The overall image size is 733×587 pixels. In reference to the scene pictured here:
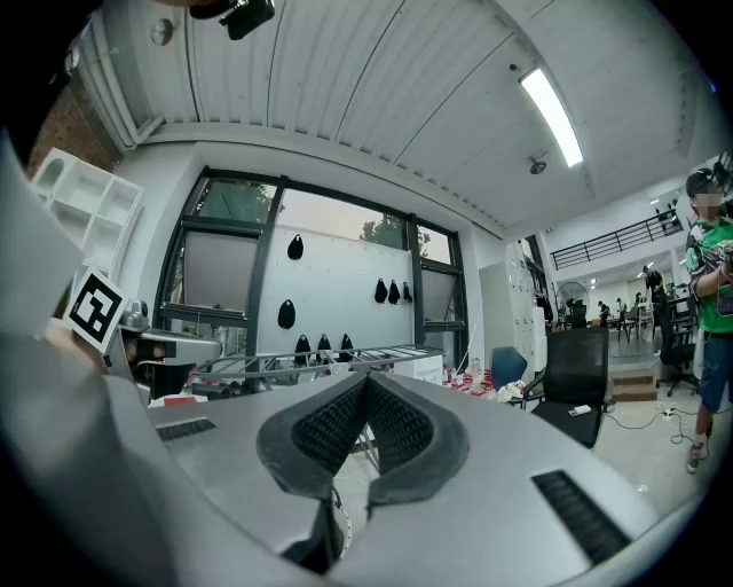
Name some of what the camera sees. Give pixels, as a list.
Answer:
- rack (308, 362)

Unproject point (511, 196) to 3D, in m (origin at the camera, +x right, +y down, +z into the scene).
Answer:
(2.189, -1.330, 2.034)

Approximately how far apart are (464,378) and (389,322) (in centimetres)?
103.3

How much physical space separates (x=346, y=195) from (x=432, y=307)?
1.80 meters

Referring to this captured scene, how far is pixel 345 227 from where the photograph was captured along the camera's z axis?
1.90m

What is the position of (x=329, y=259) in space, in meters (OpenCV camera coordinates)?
(-0.391, -0.246, 1.729)

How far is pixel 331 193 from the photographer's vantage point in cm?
187.2

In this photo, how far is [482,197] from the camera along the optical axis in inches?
86.36

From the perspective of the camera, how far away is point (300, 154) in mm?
1429

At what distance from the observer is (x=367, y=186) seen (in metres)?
1.84

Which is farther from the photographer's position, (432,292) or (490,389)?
(432,292)

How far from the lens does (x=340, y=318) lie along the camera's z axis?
5.455 feet

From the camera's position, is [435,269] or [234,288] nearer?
[234,288]

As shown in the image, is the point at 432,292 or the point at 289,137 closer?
the point at 289,137

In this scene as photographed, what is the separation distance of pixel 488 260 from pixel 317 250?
101.46 inches

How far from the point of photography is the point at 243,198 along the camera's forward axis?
1487mm

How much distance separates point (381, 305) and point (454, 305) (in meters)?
1.26

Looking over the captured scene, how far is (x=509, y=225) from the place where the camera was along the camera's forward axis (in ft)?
9.00
